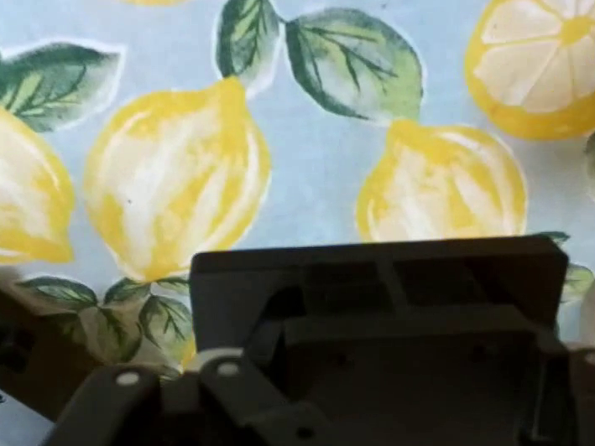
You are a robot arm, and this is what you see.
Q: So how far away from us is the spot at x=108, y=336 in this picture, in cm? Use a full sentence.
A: Along the camera's viewing axis, the spot at x=108, y=336 is 27.7 centimetres out.
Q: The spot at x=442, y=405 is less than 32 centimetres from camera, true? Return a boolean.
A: true
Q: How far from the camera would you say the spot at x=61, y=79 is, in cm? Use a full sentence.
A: Measured from the camera, the spot at x=61, y=79 is 21.3 centimetres away.
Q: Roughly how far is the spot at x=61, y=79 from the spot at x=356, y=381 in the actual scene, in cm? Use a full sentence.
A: The spot at x=356, y=381 lies at a distance from the spot at x=61, y=79 of about 15.0 centimetres.
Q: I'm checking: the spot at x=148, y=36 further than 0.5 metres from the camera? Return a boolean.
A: false
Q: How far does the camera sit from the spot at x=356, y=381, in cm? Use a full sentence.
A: The spot at x=356, y=381 lies at roughly 13.3 centimetres from the camera.
